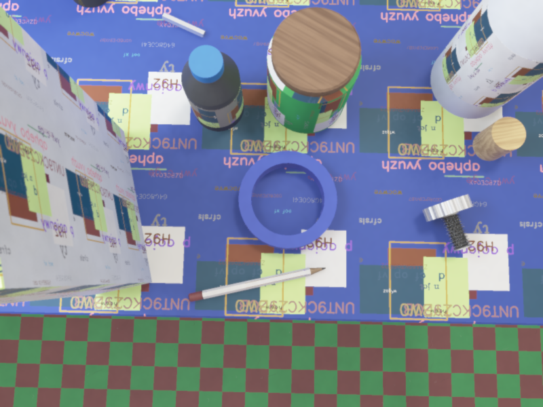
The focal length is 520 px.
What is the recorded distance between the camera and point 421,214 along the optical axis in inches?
22.23

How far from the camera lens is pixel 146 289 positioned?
0.55m

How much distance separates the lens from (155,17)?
1.948 feet

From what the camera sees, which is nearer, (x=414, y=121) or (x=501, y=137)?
(x=501, y=137)

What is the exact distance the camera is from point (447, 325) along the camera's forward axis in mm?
1194

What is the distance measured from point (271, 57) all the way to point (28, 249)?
0.28 m

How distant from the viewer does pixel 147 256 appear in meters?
0.56

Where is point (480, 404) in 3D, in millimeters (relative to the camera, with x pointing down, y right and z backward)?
(450, 467, -1170)

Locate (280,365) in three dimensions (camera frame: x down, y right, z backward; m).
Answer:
(0.366, 0.021, -1.179)

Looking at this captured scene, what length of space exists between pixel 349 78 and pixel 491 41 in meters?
0.12

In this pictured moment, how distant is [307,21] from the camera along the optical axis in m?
0.46

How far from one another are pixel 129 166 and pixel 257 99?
15.8cm

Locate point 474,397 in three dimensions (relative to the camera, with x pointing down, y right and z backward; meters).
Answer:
(0.434, 0.454, -1.172)

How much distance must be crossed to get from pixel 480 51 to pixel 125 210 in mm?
357

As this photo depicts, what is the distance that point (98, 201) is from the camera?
0.42 m

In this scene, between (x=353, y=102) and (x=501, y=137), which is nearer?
(x=501, y=137)

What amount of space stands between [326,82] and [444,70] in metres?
0.16

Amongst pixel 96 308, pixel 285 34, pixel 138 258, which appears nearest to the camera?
pixel 285 34

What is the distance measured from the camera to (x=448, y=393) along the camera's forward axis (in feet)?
3.85

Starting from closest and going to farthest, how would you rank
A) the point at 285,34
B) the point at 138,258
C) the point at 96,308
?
the point at 285,34 → the point at 138,258 → the point at 96,308

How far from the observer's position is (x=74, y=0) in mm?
584

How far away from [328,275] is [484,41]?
0.27 metres
